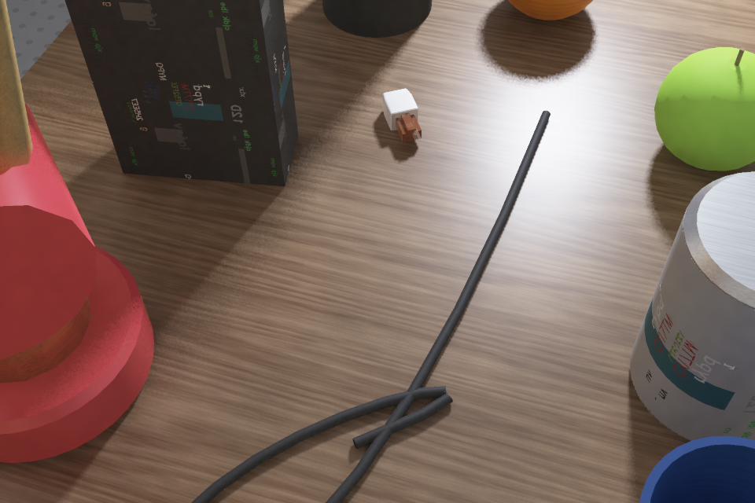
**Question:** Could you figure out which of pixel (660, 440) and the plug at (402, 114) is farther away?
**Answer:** Checking pixel (660, 440) against the plug at (402, 114), the farther from the camera turns out to be the plug at (402, 114).

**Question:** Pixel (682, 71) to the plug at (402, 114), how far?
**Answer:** The distance from pixel (682, 71) to the plug at (402, 114) is 15.9cm.

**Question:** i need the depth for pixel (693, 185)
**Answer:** The estimated depth of pixel (693, 185) from the camera is 50.8cm.

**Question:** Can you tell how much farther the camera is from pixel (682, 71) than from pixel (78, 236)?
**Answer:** Pixel (682, 71) is more remote from the camera than pixel (78, 236) by 15.7cm.

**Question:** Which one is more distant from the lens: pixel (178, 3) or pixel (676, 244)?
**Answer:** Depth comparison of pixel (178, 3) and pixel (676, 244): the farther is pixel (178, 3).

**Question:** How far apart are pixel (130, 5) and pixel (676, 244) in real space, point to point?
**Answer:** The direct distance between pixel (130, 5) and pixel (676, 244) works out to 27.2cm.

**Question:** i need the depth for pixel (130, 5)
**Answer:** The camera is separated from pixel (130, 5) by 42.4cm.

